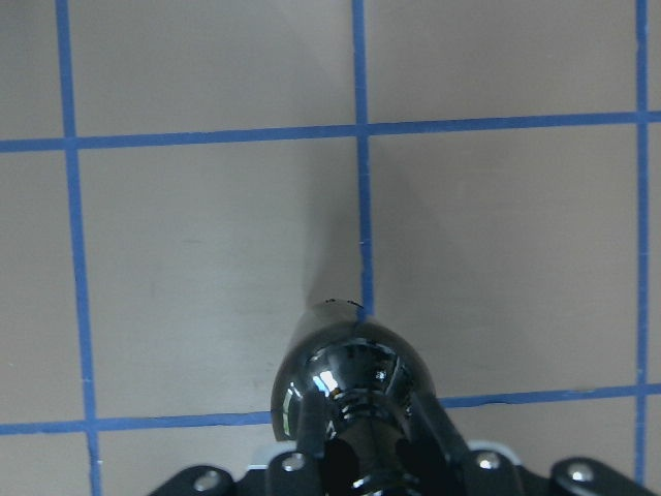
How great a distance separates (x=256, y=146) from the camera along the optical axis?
15.71 inches

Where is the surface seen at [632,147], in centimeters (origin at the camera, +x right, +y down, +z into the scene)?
(25.7, -8.6, 41.1)

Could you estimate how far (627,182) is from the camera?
0.413m

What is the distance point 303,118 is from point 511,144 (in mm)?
179

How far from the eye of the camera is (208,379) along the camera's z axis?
0.411 metres

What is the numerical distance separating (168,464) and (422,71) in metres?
0.400

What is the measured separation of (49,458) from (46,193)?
0.227 meters

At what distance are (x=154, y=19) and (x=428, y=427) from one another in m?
0.388

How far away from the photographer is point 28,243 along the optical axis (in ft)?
1.303

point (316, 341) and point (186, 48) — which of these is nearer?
point (316, 341)

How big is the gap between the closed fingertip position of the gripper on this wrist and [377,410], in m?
0.013

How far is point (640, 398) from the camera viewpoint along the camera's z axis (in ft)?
1.402

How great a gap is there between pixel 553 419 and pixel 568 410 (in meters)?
0.016

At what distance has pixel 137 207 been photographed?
399mm

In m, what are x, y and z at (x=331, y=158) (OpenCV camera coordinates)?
(-0.003, -0.075, 0.402)

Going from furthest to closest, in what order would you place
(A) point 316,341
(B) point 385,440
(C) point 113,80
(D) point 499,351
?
(D) point 499,351 → (C) point 113,80 → (A) point 316,341 → (B) point 385,440

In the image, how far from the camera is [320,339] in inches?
8.57

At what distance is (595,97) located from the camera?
407 millimetres

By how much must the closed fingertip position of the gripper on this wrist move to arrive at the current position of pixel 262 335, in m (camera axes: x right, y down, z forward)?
(-0.074, 0.017, 0.249)

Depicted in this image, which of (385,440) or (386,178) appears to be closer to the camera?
(385,440)

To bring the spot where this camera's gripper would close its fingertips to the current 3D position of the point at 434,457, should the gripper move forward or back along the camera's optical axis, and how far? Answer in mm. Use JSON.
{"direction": "back", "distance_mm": 31}

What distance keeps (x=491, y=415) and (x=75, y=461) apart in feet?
1.194

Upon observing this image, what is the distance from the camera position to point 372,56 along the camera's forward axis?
398 mm

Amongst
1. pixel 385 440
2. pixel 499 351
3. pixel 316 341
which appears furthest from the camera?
pixel 499 351

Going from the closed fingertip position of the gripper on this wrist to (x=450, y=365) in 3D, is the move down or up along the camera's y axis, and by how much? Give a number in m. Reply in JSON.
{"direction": "down", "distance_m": 0.045}

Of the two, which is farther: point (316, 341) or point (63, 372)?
point (63, 372)

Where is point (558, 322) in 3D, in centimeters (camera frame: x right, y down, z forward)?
(19.6, 6.7, 42.0)
